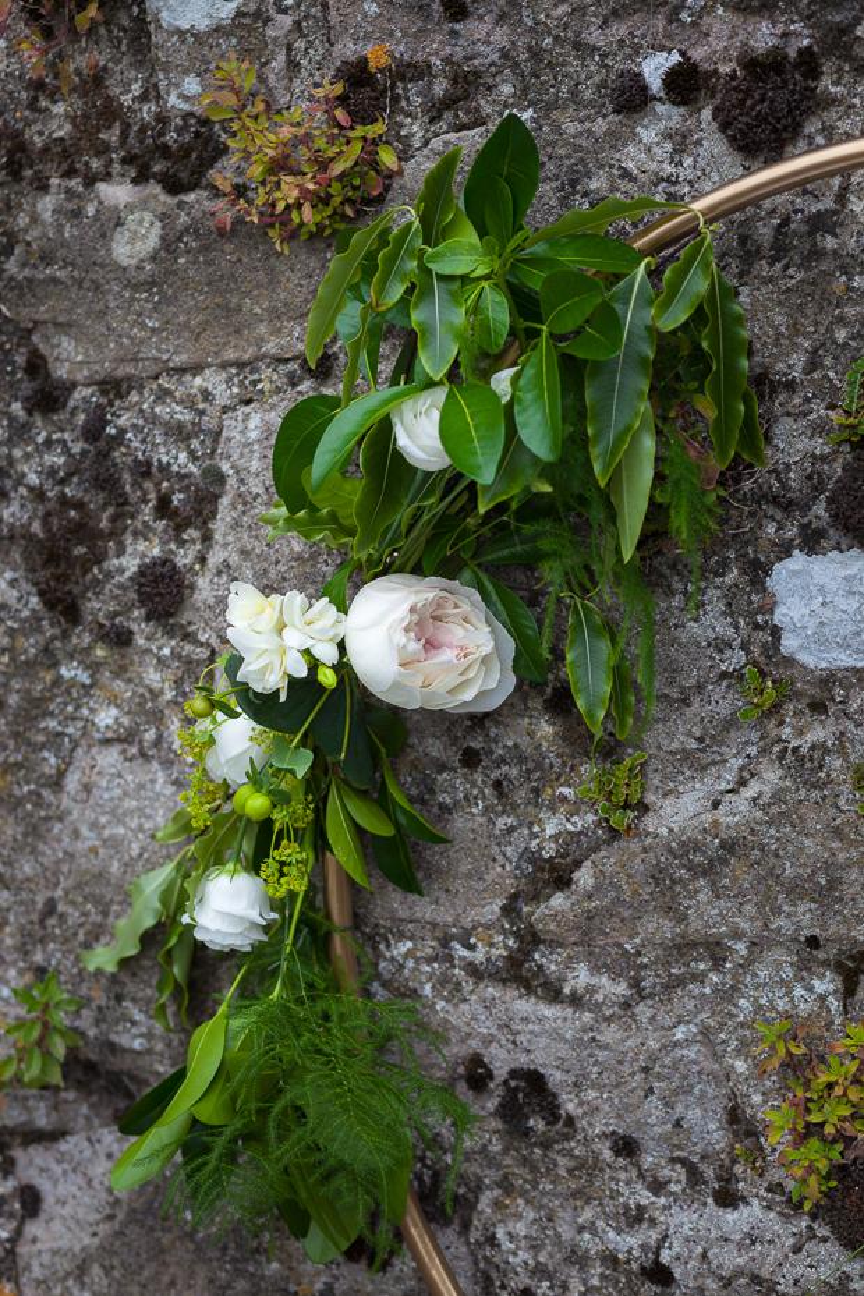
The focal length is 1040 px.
The green leaf at pixel 622,375 lies at roughly 46.0 cm from the camera.
When the point at 725,629 and the point at 147,857 are compared by camera distance, the farther is the point at 147,857.
The estimated depth of the dark moss clump at pixel 762,103 from the camera is 50.7 cm.
The sprouting plant in wall crevice at pixel 294,159 lies at roughly 56.7 cm from the camera.
The depth of the point at 760,1023 is 53.5 cm.
The vector from the green leaf at pixel 622,375 to the sprouting plant in wall crevice at pixel 294,159 has a length of 24.1 cm.
From the viewpoint of this photo, the point at 652,903 is 55.0 cm away.
The vector from the point at 652,903 to the dark moss clump at pixel 762,103 has a length of 40.4 cm.
